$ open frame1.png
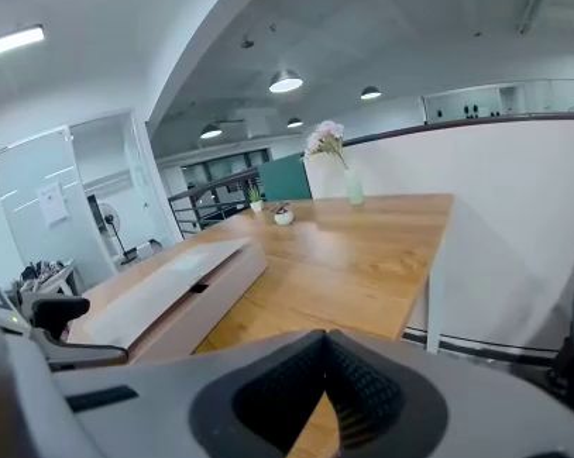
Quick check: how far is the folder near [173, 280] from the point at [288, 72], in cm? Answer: 333.1
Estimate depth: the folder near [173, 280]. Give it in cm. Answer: 37.1
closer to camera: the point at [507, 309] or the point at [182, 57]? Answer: point at [507, 309]
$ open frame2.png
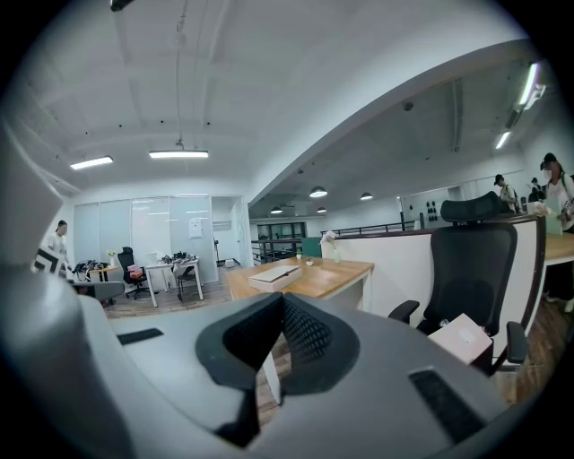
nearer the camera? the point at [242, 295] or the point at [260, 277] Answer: point at [242, 295]
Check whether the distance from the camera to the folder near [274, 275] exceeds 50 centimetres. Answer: yes
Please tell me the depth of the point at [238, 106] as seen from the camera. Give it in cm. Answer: 210.0
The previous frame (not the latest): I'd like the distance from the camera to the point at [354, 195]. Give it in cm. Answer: 68.9
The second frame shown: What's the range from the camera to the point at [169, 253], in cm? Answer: 277.0
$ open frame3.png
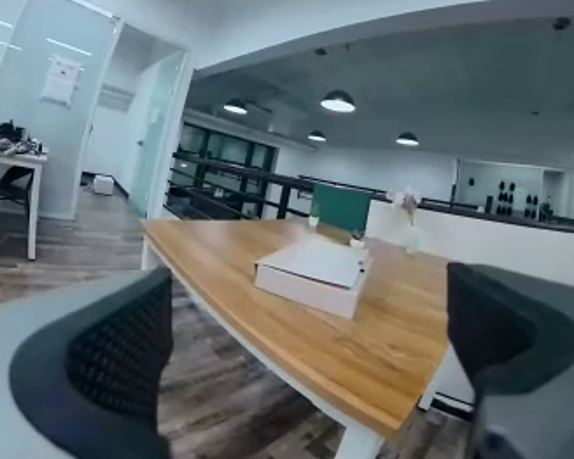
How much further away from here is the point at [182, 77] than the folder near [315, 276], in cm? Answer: 232.7
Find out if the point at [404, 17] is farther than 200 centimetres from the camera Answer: no
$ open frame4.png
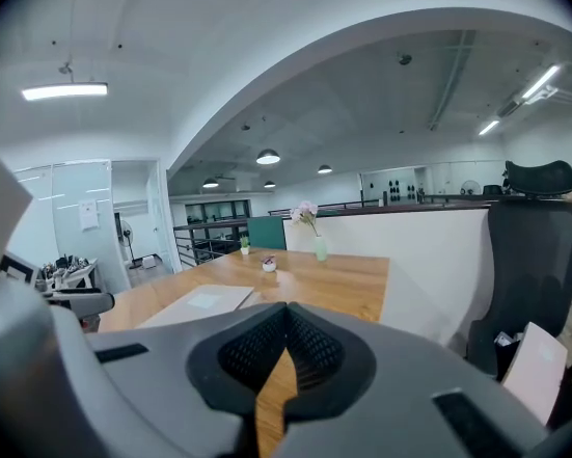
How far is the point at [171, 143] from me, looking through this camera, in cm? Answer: 239.0
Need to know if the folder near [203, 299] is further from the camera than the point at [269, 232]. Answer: no
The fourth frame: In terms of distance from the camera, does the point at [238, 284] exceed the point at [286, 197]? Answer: no
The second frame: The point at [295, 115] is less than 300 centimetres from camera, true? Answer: yes
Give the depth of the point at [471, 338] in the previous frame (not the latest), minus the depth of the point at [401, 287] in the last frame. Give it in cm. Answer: -52.7
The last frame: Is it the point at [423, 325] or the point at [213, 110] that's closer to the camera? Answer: point at [423, 325]
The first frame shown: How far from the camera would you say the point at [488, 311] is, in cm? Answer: 56.8
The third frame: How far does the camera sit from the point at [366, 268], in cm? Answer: 73.7
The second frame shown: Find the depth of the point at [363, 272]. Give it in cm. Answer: 86.1
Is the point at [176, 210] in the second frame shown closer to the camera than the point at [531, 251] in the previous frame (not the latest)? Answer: no
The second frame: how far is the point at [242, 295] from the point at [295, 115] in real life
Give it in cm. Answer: 238.1
